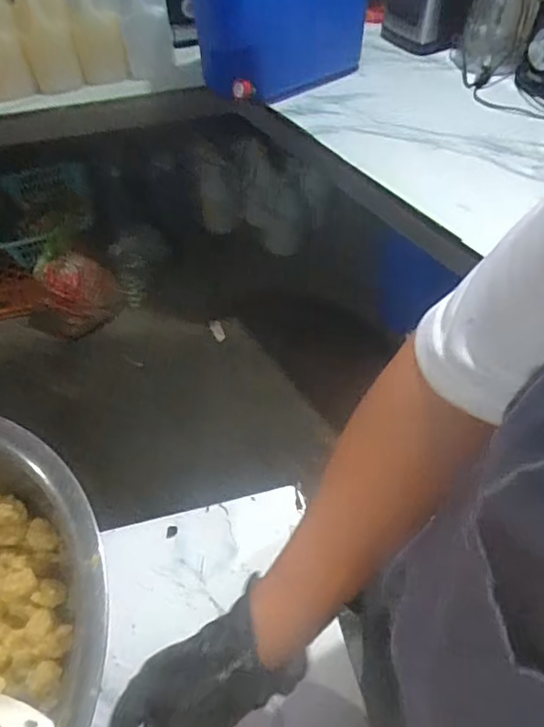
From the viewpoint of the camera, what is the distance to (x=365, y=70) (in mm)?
1126

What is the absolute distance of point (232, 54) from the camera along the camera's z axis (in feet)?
3.826

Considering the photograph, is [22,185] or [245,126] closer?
[245,126]

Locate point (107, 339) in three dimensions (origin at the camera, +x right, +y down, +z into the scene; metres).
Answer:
(-0.484, -0.072, 1.528)

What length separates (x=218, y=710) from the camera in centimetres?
33.0

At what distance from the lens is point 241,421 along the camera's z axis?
1627 mm

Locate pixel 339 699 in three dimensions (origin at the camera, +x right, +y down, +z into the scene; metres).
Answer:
(0.052, 0.263, 0.426)

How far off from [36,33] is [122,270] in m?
0.669

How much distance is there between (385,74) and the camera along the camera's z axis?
1.145 m

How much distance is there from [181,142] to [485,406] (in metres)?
1.296

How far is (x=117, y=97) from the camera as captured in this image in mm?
1095

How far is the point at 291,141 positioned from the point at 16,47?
61.4cm

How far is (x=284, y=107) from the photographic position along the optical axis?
1028 millimetres

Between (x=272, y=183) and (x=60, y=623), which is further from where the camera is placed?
(x=272, y=183)

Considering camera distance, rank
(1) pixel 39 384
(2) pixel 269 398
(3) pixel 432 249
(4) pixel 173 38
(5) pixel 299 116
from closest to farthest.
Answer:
1. (3) pixel 432 249
2. (5) pixel 299 116
3. (4) pixel 173 38
4. (1) pixel 39 384
5. (2) pixel 269 398

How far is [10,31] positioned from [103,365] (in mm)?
839

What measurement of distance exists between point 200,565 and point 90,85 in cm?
107.0

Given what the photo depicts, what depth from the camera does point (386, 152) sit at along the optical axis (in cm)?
95.5

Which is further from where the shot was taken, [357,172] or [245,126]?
[245,126]

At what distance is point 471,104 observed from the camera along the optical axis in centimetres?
102.3

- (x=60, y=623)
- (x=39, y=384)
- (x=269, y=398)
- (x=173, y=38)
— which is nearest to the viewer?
(x=60, y=623)

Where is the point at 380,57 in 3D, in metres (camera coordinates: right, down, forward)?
(0.246, -0.694, 1.193)

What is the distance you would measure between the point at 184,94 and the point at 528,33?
70.2 centimetres
